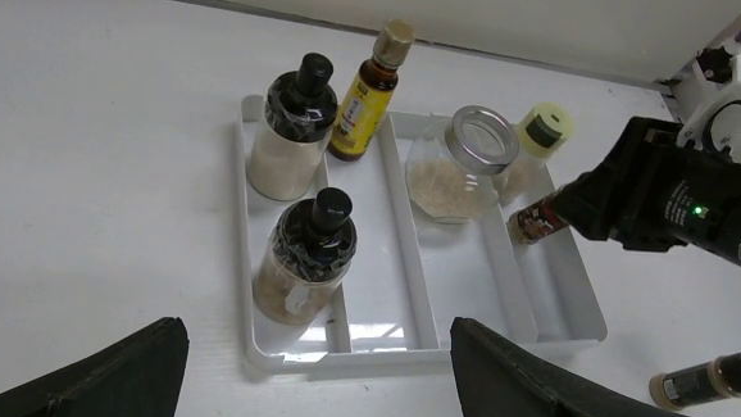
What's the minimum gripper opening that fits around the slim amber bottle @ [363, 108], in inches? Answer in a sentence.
The breadth of the slim amber bottle @ [363, 108] is about 1.4 inches.

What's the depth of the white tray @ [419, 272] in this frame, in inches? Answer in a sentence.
From the lens, the white tray @ [419, 272] is about 18.4 inches away.

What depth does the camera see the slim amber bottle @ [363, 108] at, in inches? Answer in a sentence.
The range from the camera to the slim amber bottle @ [363, 108] is 18.3 inches.

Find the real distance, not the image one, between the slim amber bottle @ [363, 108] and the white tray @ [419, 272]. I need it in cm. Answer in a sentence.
The segment joining the slim amber bottle @ [363, 108] and the white tray @ [419, 272] has a length of 16.1 centimeters.

